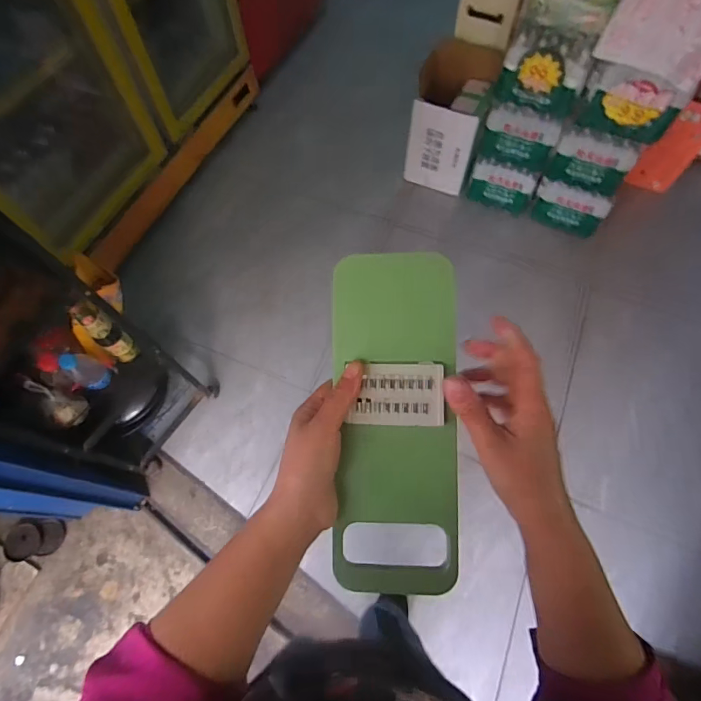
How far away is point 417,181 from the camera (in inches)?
69.51

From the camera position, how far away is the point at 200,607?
0.30m

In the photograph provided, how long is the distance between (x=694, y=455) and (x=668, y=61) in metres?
1.12

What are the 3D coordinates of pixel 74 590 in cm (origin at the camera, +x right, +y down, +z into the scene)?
(-80.2, 69.7, 123.2)

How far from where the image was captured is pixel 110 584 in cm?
122.6

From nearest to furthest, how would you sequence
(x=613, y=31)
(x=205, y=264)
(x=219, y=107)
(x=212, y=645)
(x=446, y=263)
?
(x=212, y=645), (x=446, y=263), (x=613, y=31), (x=205, y=264), (x=219, y=107)

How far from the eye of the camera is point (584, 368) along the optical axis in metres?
1.34

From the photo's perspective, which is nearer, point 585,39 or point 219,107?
point 585,39

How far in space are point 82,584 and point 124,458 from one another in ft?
1.31

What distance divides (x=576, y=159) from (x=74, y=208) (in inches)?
66.73

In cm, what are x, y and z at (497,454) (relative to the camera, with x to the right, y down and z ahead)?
(10.8, 7.6, 31.0)

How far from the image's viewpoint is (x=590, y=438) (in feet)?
4.22

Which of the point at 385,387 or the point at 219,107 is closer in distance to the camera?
the point at 385,387

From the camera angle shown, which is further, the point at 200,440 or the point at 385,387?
the point at 200,440

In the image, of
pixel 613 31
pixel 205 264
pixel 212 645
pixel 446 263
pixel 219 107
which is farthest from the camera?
pixel 219 107

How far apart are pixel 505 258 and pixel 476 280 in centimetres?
14.8

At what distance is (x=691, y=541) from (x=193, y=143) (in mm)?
2183

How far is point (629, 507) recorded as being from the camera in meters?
1.27

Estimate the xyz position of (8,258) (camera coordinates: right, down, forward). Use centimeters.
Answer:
(-65.0, -17.5, 80.5)

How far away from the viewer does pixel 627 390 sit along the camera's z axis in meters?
1.27

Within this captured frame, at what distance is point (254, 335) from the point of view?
1.57 meters

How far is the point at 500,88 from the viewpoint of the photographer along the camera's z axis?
1.36m

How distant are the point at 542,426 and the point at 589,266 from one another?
1.60 metres
